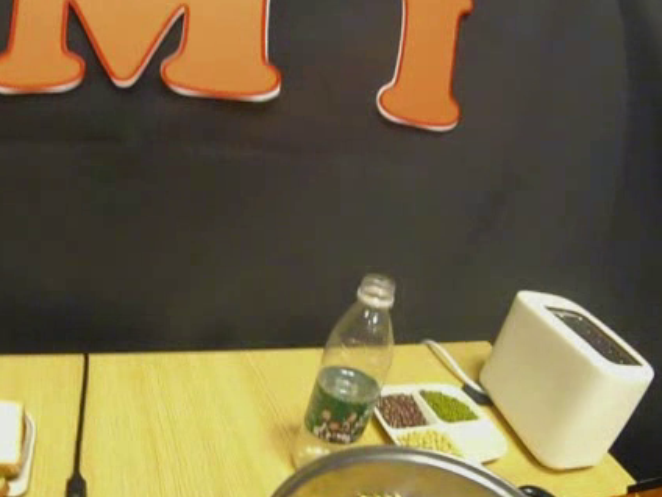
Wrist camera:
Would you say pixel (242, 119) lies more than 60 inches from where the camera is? No.
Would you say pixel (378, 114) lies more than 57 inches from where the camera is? No.
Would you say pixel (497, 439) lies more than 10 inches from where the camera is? Yes.
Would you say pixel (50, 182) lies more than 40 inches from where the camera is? No.
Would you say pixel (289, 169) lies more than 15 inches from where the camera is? Yes.
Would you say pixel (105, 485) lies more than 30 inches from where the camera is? No.
